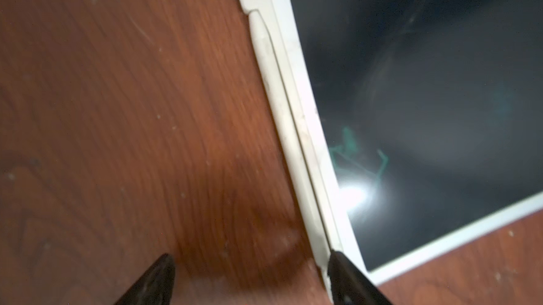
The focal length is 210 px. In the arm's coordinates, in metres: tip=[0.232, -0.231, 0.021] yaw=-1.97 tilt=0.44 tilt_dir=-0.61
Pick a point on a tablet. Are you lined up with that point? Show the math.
Tablet: at (404, 46)
Spot straight below the gripper: (251, 248)
Offset right in the image ≈ 0.076 m
Offset up in the image ≈ 0.095 m
Image right, in the arm's axes = (cos(yaw), sin(yaw)) = (cos(-1.97), sin(-1.97)) = (-0.389, -0.921)
Image up, in the arm's axes = (-sin(yaw), cos(yaw)) = (0.921, -0.389)
Move = offset right × image right + offset up × image up = 0.076 × (-0.389, -0.921) + 0.095 × (0.921, -0.389) = (0.058, -0.107) m
New position = tip + move = (0.232, -0.231) + (0.058, -0.107) = (0.290, -0.338) m
Length of the move = √(0.058² + (-0.107)²) = 0.122 m
Lined up (within 0.02 m)? 0.122 ≥ 0.02, so no
